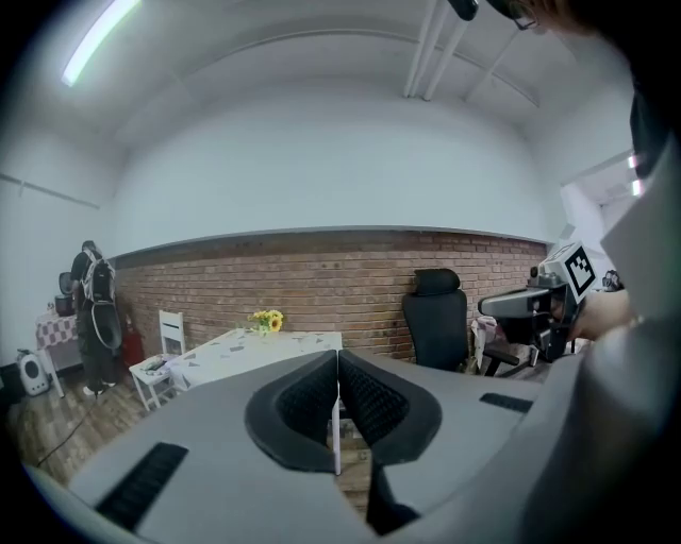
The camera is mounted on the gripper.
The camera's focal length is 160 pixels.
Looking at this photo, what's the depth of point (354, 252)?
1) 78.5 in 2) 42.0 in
2
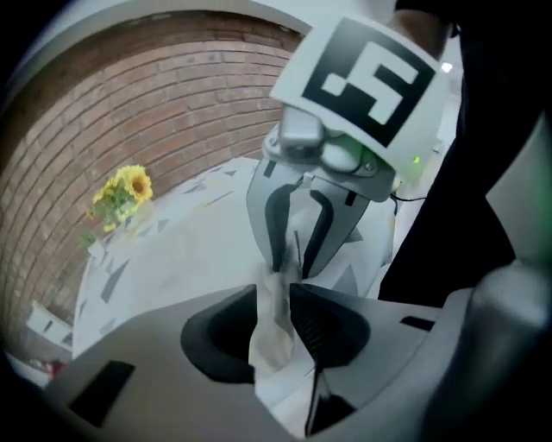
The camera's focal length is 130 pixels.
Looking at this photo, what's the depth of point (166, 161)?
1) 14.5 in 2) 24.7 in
1
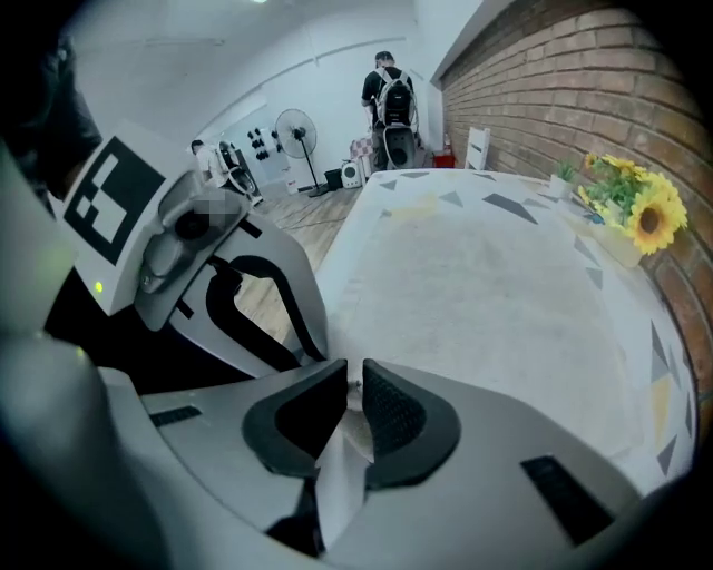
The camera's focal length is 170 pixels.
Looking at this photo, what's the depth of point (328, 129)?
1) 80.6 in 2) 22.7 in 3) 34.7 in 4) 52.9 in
1
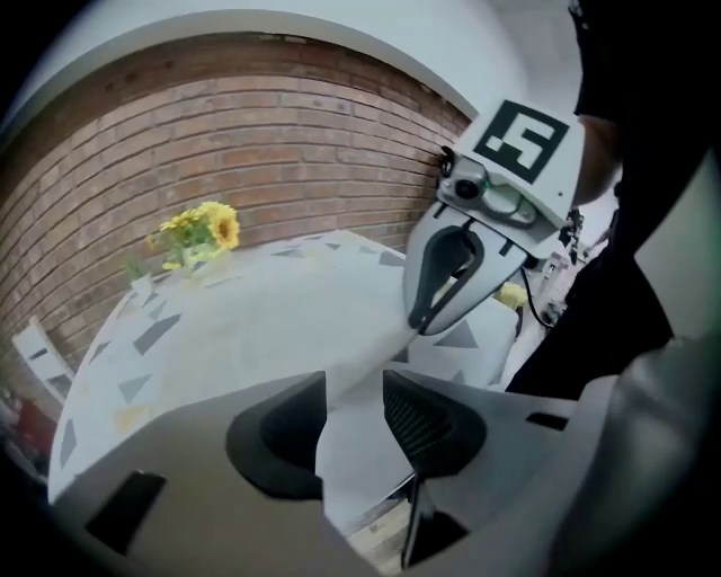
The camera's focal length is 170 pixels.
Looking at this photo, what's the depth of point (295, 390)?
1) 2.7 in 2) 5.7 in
1
